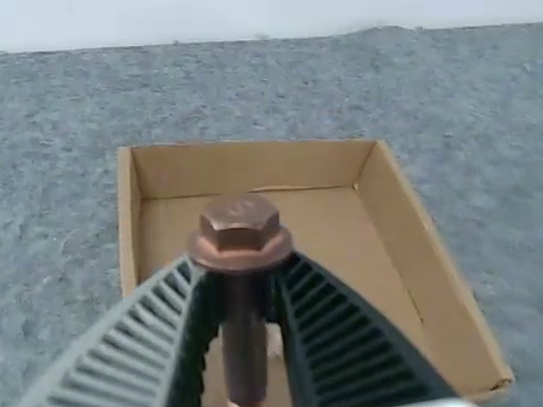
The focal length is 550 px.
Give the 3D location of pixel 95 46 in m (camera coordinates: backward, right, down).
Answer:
(-0.390, -0.125, -0.111)

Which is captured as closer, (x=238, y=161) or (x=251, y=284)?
(x=251, y=284)

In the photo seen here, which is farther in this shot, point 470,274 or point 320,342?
point 470,274

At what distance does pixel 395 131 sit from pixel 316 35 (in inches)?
4.61

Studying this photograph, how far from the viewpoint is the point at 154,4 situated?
379 mm

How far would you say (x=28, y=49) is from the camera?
380mm

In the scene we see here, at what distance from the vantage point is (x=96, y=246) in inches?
11.10

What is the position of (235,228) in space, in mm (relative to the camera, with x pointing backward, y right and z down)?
(-107, -7, 5)

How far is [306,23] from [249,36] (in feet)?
0.150

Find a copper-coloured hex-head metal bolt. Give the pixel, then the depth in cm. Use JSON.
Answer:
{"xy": [243, 231], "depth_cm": 10.7}

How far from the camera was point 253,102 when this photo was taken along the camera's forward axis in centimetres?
36.8

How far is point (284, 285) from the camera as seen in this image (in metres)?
0.106

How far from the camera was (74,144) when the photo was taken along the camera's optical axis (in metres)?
0.327

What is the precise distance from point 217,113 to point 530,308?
217mm

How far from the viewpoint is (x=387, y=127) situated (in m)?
0.366

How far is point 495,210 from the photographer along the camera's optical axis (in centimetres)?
32.5

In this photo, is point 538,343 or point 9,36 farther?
point 9,36
